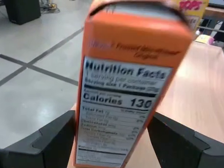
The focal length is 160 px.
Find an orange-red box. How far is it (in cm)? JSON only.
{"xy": [122, 99], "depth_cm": 7.7}
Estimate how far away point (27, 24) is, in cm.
299.3
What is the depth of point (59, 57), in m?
2.180
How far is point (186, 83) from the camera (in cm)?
23.6
